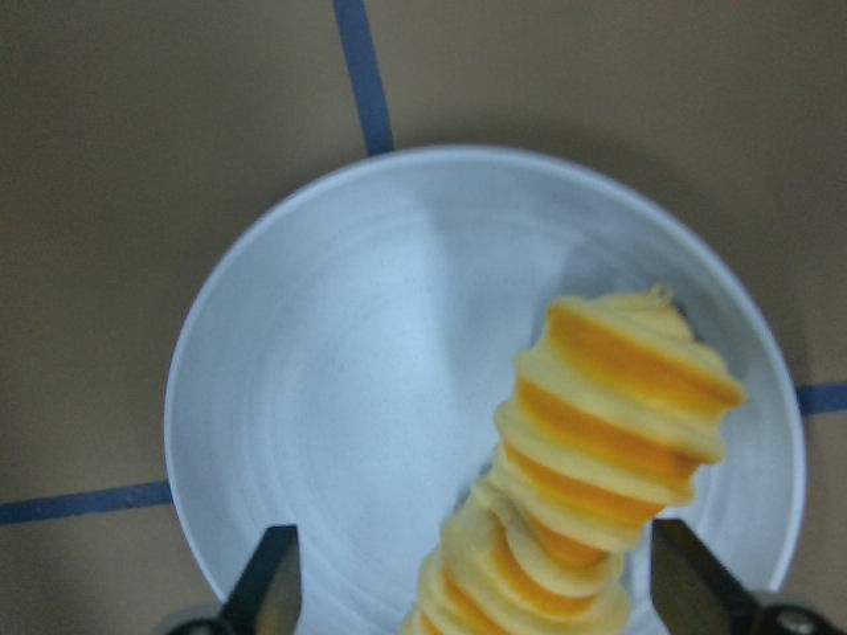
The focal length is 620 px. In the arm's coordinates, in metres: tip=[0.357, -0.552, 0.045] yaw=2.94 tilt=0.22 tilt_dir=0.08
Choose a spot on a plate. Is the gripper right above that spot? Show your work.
Plate: pixel (351, 338)
Spot straight below the gripper: (483, 495)
Error right in the picture ≈ -0.050 m
Error up in the picture ≈ 0.041 m
Picture right, in the arm's axes = (cos(yaw), sin(yaw)) = (cos(2.94), sin(2.94)) = (-0.980, 0.200)
Picture up, in the arm's axes = (-sin(yaw), cos(yaw)) = (-0.200, -0.980)
Move = error right × picture right + error up × picture up = -0.050 × (-0.980, 0.200) + 0.041 × (-0.200, -0.980) = (0.041, -0.050) m
New position = tip + move = (0.357, -0.552) + (0.041, -0.050) = (0.398, -0.602) m
Distance to move = √(0.041² + (-0.050)²) = 0.065 m
Lined up (within 0.02 m)? 0.065 ≥ 0.02, so no
